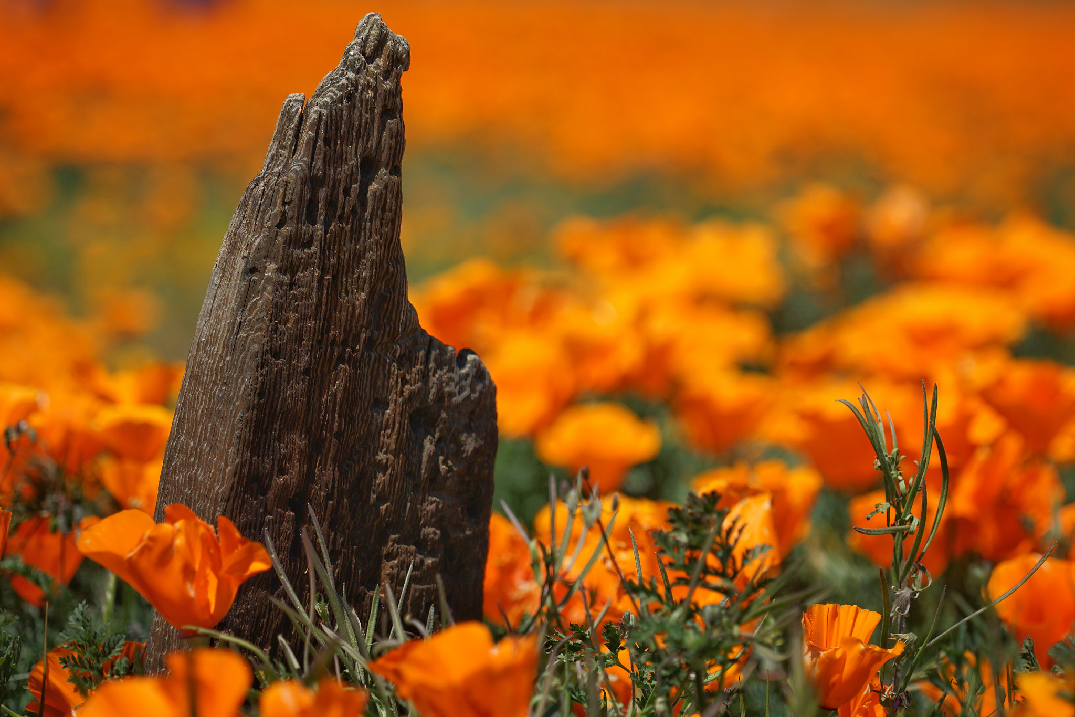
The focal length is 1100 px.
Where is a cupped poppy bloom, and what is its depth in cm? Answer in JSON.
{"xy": [177, 561], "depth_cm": 28.6}
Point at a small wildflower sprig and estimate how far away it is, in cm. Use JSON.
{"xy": [904, 525], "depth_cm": 30.8}
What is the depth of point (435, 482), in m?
0.37
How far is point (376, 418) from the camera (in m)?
0.35
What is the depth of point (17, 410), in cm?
42.5
